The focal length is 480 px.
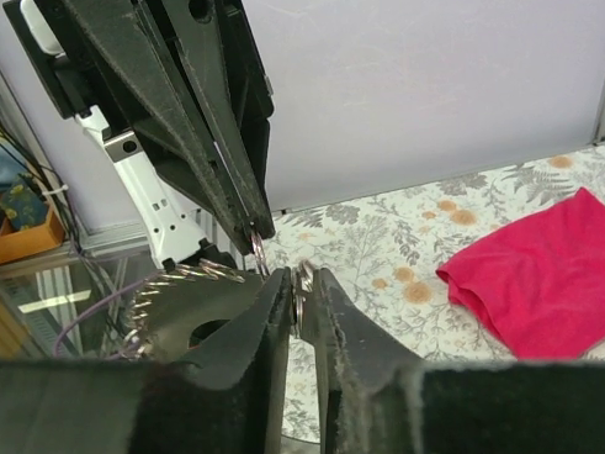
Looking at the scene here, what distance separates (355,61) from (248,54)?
0.624m

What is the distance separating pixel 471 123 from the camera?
884mm

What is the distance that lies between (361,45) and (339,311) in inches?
29.04

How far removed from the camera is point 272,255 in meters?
0.773

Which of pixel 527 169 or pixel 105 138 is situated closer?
pixel 105 138

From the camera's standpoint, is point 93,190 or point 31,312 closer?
point 31,312

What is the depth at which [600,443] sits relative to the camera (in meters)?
0.031

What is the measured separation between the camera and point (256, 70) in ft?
0.684

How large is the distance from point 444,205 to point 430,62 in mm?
241

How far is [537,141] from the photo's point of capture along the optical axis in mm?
928

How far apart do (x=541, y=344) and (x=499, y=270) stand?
0.114 m

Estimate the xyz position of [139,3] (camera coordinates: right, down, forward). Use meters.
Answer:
(-0.054, -0.075, 0.158)

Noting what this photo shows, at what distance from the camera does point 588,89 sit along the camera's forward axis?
0.875 m

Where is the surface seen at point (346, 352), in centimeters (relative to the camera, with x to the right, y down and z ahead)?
(0.8, 2.1, 8.2)

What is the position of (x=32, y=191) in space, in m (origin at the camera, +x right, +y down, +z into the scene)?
(-0.514, -0.067, 0.913)

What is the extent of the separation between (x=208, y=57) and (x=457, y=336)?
0.530m

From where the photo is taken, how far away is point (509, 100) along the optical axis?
86.7cm

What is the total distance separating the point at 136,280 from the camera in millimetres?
794

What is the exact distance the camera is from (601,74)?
0.861 metres

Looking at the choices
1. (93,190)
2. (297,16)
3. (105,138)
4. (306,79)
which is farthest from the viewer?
(93,190)

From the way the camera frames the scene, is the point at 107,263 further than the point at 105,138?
Yes

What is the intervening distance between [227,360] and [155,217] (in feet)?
1.597

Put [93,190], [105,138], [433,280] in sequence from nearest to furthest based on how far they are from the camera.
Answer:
[105,138] → [433,280] → [93,190]
